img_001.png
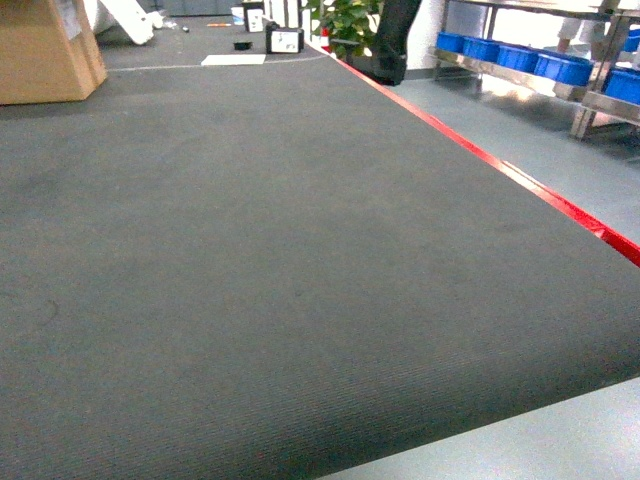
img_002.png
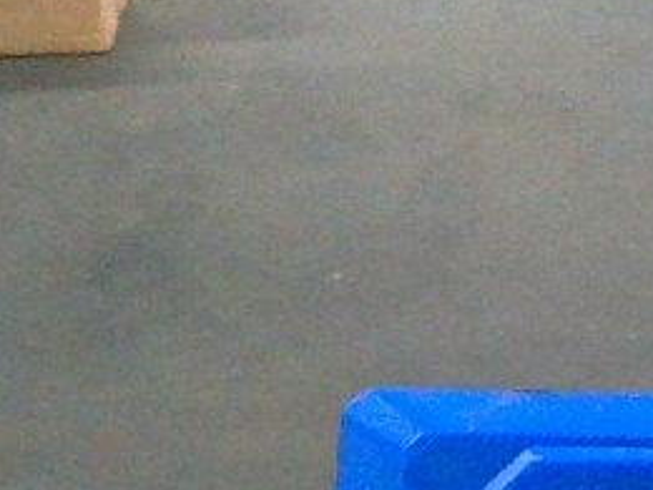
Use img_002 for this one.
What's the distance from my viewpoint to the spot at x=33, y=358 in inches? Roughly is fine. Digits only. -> 22
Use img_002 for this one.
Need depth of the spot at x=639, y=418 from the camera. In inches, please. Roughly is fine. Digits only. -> 3
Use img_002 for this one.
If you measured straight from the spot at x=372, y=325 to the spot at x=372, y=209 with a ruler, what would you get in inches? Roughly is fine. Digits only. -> 7
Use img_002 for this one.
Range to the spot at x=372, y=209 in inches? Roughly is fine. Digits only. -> 29
